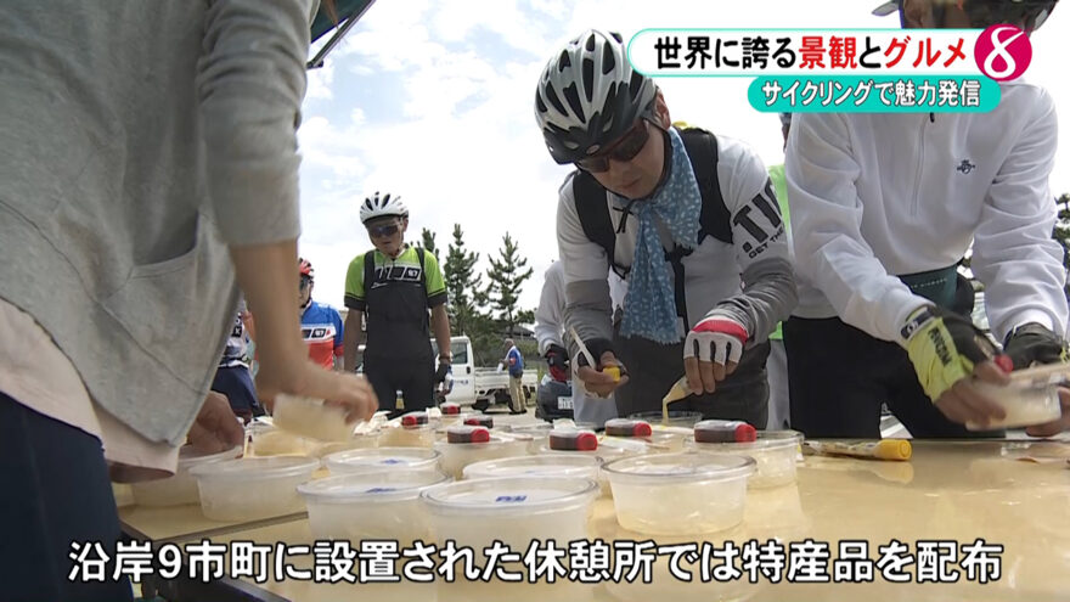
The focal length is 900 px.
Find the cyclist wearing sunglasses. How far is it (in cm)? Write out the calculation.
Location: (663, 238)
Edge pixels: (583, 34), (732, 417)
Size in pixels = √((732 − 583)² + (417 − 34)²) = 411 px
Real size ≈ 68.6 cm
Depth = focal length × real size / size in pixels = 900 × 68.6 / 411 = 150.2 cm
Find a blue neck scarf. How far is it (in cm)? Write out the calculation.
Location: (652, 254)
Edge pixels: (645, 337), (679, 135)
Size in pixels = √((679 − 645)² + (337 − 135)²) = 205 px
Real size ≈ 34.6 cm
Depth = focal length × real size / size in pixels = 900 × 34.6 / 205 = 151.9 cm
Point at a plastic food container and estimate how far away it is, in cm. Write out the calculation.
Location: (510, 511)
Edge pixels: (428, 513), (590, 507)
Size in pixels = √((590 − 428)² + (513 − 507)²) = 162 px
Real size ≈ 13.2 cm
Depth = focal length × real size / size in pixels = 900 × 13.2 / 162 = 73.3 cm
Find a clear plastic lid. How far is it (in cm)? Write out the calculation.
Location: (508, 495)
Edge pixels: (421, 499), (598, 489)
Size in pixels = √((598 − 421)² + (499 − 489)²) = 177 px
Real size ≈ 15.1 cm
Depth = focal length × real size / size in pixels = 900 × 15.1 / 177 = 76.8 cm
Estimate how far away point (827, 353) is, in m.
1.38
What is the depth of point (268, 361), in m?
0.79
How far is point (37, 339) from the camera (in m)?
0.69
